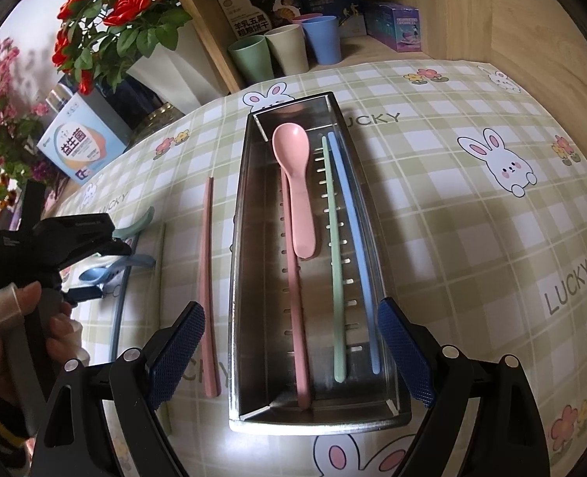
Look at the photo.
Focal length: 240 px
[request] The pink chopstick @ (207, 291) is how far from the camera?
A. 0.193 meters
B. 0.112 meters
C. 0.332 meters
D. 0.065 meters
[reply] A
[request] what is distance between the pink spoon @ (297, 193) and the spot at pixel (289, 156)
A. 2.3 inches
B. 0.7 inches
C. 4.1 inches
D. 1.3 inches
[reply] A
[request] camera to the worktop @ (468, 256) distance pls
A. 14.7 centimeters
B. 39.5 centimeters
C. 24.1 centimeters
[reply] A
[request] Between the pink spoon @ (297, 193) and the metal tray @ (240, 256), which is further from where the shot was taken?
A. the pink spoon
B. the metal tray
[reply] A
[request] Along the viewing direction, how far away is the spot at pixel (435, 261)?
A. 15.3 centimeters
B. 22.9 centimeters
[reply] A
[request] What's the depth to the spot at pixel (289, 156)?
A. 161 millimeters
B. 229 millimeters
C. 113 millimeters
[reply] B
